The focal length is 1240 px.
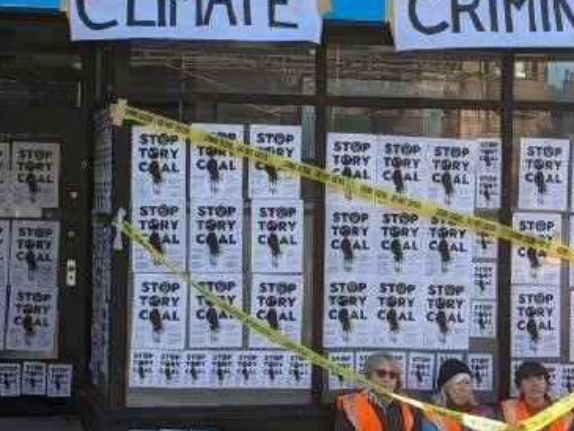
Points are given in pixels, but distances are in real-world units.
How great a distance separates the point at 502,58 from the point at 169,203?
232 centimetres

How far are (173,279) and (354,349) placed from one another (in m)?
1.22

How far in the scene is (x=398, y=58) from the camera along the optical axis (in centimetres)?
782

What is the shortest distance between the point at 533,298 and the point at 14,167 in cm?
385

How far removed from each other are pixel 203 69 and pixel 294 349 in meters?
1.82

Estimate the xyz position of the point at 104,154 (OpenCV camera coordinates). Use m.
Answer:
(-1.20, -0.40, 8.19)

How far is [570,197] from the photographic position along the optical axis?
8.01 metres

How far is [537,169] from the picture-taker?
7.97 m

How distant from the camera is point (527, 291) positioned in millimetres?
7980

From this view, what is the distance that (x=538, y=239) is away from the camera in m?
7.95

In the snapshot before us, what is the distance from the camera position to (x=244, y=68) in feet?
25.3

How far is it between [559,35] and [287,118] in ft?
5.86

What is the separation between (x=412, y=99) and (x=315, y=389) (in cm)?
193

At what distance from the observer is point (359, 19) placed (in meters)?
7.59

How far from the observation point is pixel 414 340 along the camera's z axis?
25.8 ft

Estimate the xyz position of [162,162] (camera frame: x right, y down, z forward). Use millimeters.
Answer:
(-769, -327, 7686)

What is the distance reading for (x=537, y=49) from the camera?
308 inches

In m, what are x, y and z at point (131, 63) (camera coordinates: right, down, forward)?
(-0.96, -0.94, 7.64)
